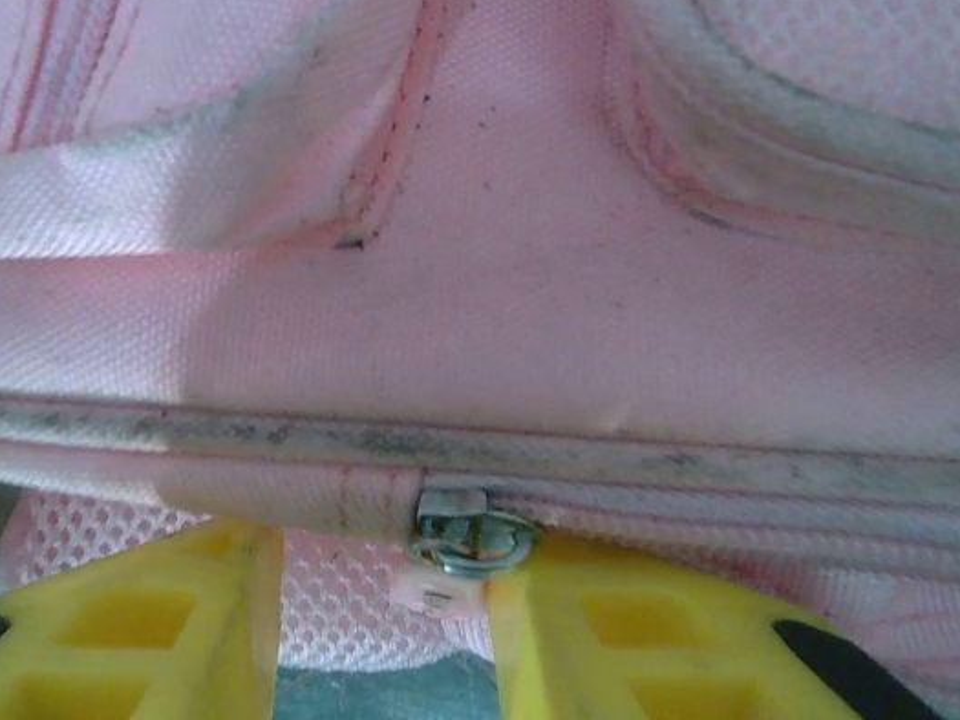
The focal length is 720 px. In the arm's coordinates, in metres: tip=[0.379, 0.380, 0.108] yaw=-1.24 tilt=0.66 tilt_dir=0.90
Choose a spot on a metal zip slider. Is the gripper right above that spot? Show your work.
Metal zip slider: pixel (474, 536)
Going straight down, the gripper lands at: (388, 544)
Gap right in the picture: about 0.016 m
Gap up in the picture: about 0.007 m
Picture right, in the arm's axes = (cos(yaw), sin(yaw)) = (cos(-1.24), sin(-1.24)) = (0.325, -0.946)
Picture up, in the arm's axes = (-sin(yaw), cos(yaw)) = (0.946, 0.325)
Move = gap right * picture right + gap up * picture up = 0.016 * (0.325, -0.946) + 0.007 * (0.946, 0.325) = (0.012, -0.013) m
Goal = tip + move = (0.379, 0.380) + (0.012, -0.013) = (0.391, 0.367) m
Distance to move = sqrt(0.012^2 + (-0.013)^2) = 0.018 m
Lined up (within 0.02 m)? 0.018 < 0.02, so yes
